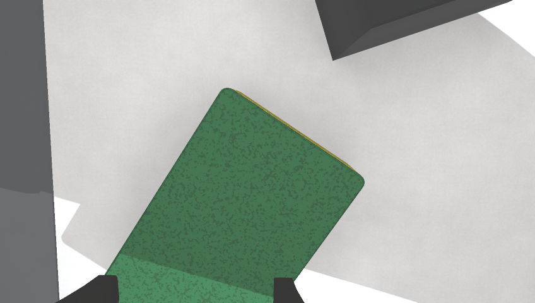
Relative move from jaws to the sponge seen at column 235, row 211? Travel 0.011 metres to the right, 0.020 metres up and 0.028 metres forward.
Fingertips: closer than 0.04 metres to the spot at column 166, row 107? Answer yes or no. No.
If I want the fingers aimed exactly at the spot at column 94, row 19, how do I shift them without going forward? Move 0.062 metres to the left and 0.106 metres up to align with the spot at column 94, row 19.
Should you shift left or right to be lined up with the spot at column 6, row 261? Left, judging by the image.
